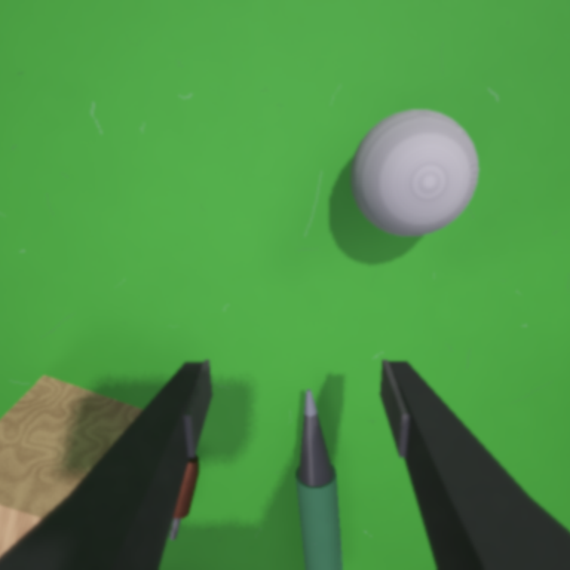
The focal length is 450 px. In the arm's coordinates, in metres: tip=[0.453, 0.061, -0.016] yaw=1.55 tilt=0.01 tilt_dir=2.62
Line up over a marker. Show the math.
Marker: pixel (318, 496)
Going straight down, the gripper lands at: (294, 315)
Error right in the image ~ 0.010 m
Error up in the image ~ -0.077 m
Image right, in the arm's axes = (cos(yaw), sin(yaw)) = (cos(1.55), sin(1.55)) = (0.021, 1.000)
Image up, in the arm's axes = (-sin(yaw), cos(yaw)) = (-1.000, 0.021)
Move = error right * image right + error up * image up = 0.010 * (0.021, 1.000) + (-0.077) * (-1.000, 0.021) = (0.077, 0.008) m
Target = tip + move = (0.453, 0.061) + (0.077, 0.008) = (0.530, 0.069) m
Length of the move = sqrt(0.077**2 + 0.008**2) = 0.077 m
Lined up before moving (within 0.02 m)? 0.077 >= 0.02, so no
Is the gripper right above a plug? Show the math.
Plug: pixel (186, 496)
Going straight down, the gripper lands at: (294, 315)
Error right in the image ~ -0.050 m
Error up in the image ~ -0.086 m
Image right, in the arm's axes = (cos(yaw), sin(yaw)) = (cos(1.55), sin(1.55)) = (0.021, 1.000)
Image up, in the arm's axes = (-sin(yaw), cos(yaw)) = (-1.000, 0.021)
Move = error right * image right + error up * image up = -0.050 * (0.021, 1.000) + (-0.086) * (-1.000, 0.021) = (0.085, -0.052) m
Target = tip + move = (0.453, 0.061) + (0.085, -0.052) = (0.538, 0.009) m
Length of the move = sqrt(0.085**2 + (-0.052)**2) = 0.100 m
Lined up (within 0.02 m)? 0.100 >= 0.02, so no
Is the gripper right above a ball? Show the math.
Ball: pixel (414, 172)
Going straight down, the gripper lands at: (294, 315)
Error right in the image ~ 0.035 m
Error up in the image ~ 0.061 m
Image right, in the arm's axes = (cos(yaw), sin(yaw)) = (cos(1.55), sin(1.55)) = (0.021, 1.000)
Image up, in the arm's axes = (-sin(yaw), cos(yaw)) = (-1.000, 0.021)
Move = error right * image right + error up * image up = 0.035 * (0.021, 1.000) + 0.061 * (-1.000, 0.021) = (-0.060, 0.036) m
Target = tip + move = (0.453, 0.061) + (-0.060, 0.036) = (0.393, 0.097) m
Length of the move = sqrt((-0.060)**2 + 0.036**2) = 0.070 m
Lined up (within 0.02 m)? 0.070 >= 0.02, so no
